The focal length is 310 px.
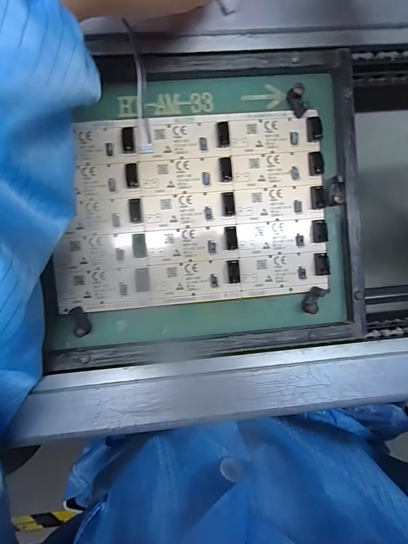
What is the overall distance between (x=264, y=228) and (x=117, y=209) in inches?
4.19

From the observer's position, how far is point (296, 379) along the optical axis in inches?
8.98

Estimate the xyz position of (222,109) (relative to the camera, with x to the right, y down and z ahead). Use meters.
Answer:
(0.013, -0.115, 0.222)

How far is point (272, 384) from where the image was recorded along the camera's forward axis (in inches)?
8.98

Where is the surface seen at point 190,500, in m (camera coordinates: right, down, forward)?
(-0.009, 0.152, 0.208)

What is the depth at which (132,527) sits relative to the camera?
0.658ft

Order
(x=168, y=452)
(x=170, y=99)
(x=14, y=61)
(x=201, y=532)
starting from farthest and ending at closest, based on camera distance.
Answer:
(x=168, y=452) > (x=170, y=99) > (x=201, y=532) > (x=14, y=61)

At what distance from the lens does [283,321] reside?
234 mm

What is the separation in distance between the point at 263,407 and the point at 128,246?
0.494 feet

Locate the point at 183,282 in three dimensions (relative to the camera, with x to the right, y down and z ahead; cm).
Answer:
(-1.5, 0.8, 22.7)

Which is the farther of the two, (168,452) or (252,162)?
(168,452)

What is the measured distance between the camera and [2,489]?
21.4 centimetres

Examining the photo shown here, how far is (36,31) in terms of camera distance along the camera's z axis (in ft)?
0.319

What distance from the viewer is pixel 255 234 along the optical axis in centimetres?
22.9

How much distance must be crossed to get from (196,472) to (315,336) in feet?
0.440

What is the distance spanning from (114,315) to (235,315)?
8.8cm

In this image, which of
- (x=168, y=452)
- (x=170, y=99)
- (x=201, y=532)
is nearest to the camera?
(x=201, y=532)

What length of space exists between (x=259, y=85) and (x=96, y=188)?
13.7 cm

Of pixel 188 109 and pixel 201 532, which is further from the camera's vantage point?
pixel 188 109

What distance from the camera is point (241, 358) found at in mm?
231

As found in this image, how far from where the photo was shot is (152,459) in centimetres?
24.4

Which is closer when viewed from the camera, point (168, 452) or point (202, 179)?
point (202, 179)
